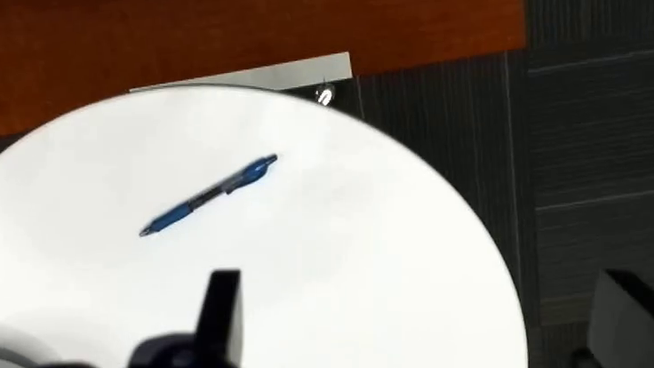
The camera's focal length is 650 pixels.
Are the camera and the blue pen @ (209, 196) more than 30 centimetres apart? (Y/N)
Y

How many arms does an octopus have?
An octopus has eight arms.

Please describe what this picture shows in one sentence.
The picture shows a blue pen lying on a round white tabletop, with a reddish-brown wooden surface and dark flooring beyond it and dark gripper parts at the lower edge.

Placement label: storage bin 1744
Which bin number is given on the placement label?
The placement label gives bin number 1744.

Find the distance between the round white desk @ (360, 263) and the camera. A rough figure will do.
61 centimetres

How distant is the blue pen @ (209, 196) from point (258, 130)? A rough figure will do.
7 centimetres

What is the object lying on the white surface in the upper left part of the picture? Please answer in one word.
Pen

